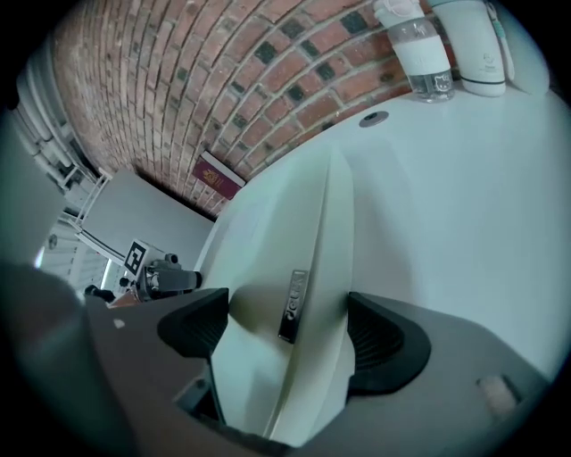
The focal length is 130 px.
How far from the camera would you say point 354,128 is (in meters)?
0.209

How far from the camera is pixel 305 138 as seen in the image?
339mm

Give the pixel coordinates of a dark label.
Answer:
(293, 306)

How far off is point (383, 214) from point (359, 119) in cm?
23.4

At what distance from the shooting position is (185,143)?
1.373ft

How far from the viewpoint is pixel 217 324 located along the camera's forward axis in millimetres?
60

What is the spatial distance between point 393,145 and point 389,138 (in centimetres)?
1.9

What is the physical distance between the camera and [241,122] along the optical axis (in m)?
0.329

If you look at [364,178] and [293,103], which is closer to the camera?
[364,178]

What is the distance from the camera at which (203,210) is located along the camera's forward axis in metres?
0.978

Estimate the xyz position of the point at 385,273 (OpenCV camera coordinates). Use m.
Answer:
(0.077, 0.038, 0.089)

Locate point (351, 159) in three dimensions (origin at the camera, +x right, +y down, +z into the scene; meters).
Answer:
(0.095, -0.099, 0.179)

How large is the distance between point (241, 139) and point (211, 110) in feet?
0.430

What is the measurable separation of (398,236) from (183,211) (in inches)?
43.17

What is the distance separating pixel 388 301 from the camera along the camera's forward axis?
56mm

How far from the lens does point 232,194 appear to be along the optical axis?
0.591m

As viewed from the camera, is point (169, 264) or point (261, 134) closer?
point (169, 264)
